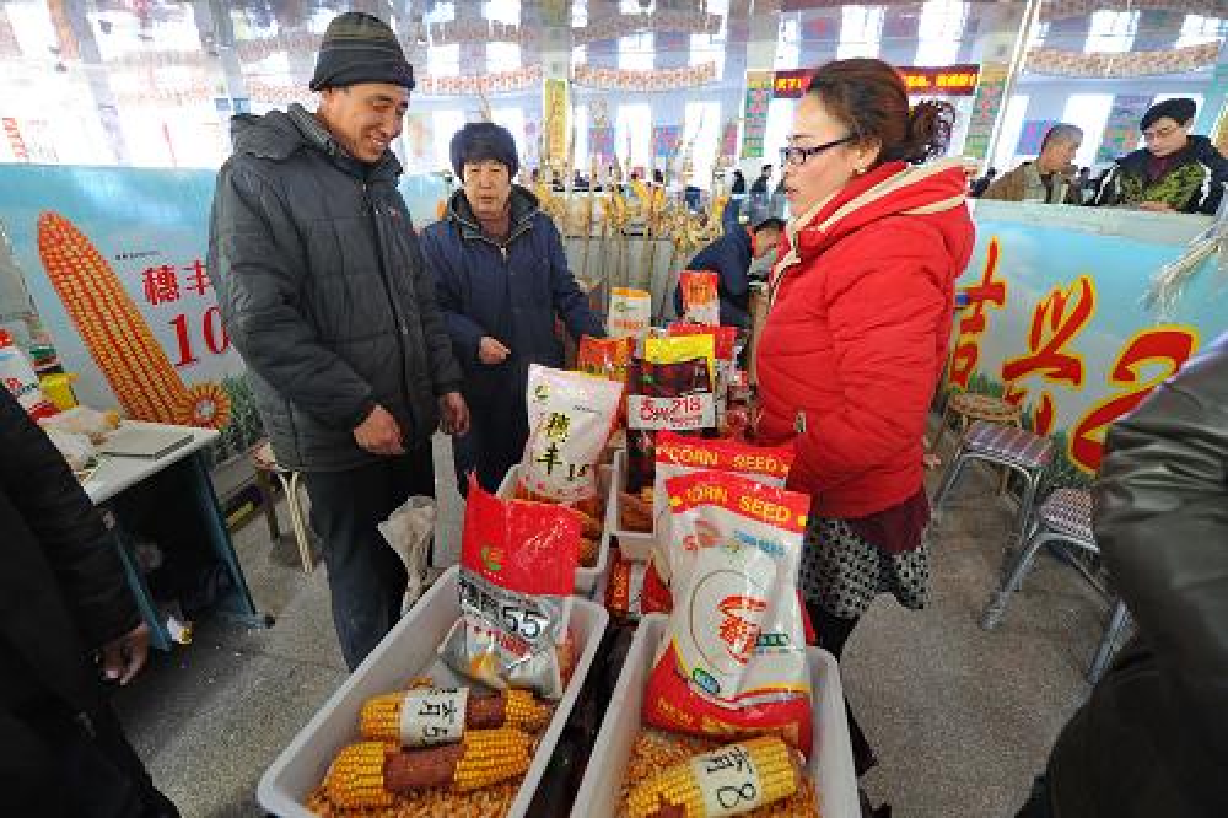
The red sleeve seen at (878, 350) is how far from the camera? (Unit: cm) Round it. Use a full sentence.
The red sleeve seen at (878, 350) is at a depth of 105 centimeters.
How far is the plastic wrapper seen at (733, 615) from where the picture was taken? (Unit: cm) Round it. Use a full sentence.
The estimated depth of the plastic wrapper seen at (733, 615) from the camera is 83 centimeters.
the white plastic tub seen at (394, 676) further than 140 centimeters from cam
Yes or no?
No.
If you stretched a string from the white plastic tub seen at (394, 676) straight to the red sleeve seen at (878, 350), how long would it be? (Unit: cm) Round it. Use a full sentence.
The red sleeve seen at (878, 350) lies at a distance from the white plastic tub seen at (394, 676) of about 84 centimeters.
